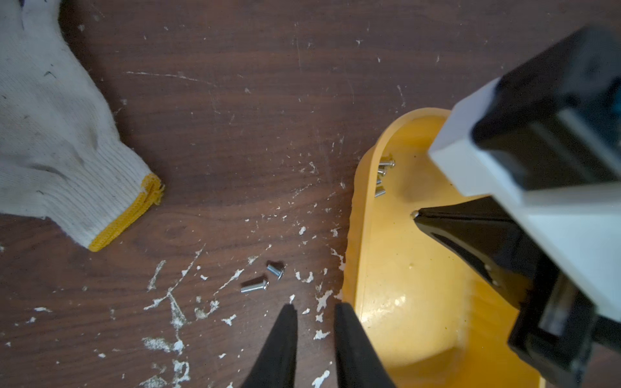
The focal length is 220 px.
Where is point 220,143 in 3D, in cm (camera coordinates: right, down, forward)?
(-8.2, -4.0, 19.3)

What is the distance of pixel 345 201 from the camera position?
0.212 metres

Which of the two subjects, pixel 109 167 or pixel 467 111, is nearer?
pixel 467 111

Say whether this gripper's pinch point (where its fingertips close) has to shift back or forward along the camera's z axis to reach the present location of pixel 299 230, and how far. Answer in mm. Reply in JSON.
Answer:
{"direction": "forward", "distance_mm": 109}

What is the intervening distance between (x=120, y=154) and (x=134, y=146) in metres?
0.014

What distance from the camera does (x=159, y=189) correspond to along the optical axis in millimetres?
177

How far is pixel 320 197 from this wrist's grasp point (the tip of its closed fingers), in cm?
12.1

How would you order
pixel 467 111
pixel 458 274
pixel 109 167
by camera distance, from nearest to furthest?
1. pixel 467 111
2. pixel 109 167
3. pixel 458 274

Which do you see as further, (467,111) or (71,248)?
(71,248)

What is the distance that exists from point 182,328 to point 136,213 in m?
0.099

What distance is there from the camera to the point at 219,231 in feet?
0.630

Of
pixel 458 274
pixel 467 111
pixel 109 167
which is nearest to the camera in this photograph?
pixel 467 111

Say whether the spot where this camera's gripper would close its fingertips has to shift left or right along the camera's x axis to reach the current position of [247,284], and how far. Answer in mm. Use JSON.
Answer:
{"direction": "left", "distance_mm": 59}

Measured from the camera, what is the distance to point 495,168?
0.228 feet

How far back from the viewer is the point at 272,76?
20.1cm

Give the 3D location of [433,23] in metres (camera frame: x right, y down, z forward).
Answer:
(0.128, -0.167, 0.231)

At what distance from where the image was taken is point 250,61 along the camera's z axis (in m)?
0.198

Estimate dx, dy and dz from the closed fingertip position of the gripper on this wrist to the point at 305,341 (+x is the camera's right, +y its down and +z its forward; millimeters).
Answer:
(-7, 81, 109)

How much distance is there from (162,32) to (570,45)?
251 millimetres

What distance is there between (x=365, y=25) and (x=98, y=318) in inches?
13.42

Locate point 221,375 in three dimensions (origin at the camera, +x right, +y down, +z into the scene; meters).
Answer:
(-0.080, 0.152, 0.191)

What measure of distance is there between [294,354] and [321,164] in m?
0.154

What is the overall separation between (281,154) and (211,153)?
6.1 cm

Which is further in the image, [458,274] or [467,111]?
[458,274]

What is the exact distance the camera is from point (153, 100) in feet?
0.602

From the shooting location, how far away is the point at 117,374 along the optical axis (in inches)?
6.99

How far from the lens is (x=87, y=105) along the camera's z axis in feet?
0.538
